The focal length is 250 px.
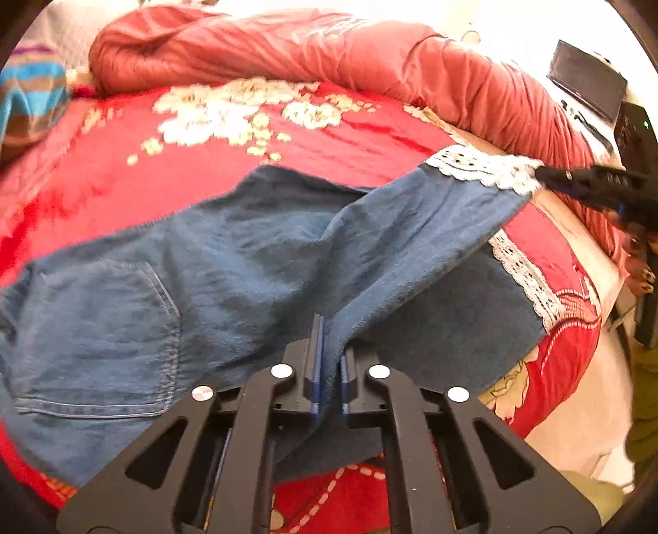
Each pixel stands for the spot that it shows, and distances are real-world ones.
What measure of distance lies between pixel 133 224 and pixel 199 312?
0.133 m

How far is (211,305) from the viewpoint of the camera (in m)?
0.125

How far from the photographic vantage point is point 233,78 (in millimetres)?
456

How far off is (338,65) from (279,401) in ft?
2.131

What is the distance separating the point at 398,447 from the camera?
0.047m

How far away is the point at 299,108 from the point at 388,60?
336mm

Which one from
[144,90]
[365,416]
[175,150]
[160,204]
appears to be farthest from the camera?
[144,90]

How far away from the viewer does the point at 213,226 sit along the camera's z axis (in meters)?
0.171

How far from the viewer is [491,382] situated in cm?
13.5

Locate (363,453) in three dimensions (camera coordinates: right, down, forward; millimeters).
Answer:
(18, 98, 102)

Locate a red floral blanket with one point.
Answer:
[103, 181]

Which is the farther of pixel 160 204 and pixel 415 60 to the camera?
pixel 415 60

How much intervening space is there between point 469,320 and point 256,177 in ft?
0.672

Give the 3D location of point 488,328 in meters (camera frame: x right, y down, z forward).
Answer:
(0.123, 0.051, 0.163)

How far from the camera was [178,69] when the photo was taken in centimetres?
39.8

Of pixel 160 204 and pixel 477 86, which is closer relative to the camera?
pixel 160 204

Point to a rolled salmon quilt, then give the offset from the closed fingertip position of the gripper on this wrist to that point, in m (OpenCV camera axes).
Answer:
(329, 54), offset (0.001, -0.526, 0.317)

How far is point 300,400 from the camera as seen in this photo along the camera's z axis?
2.67 inches

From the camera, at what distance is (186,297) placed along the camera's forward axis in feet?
0.420
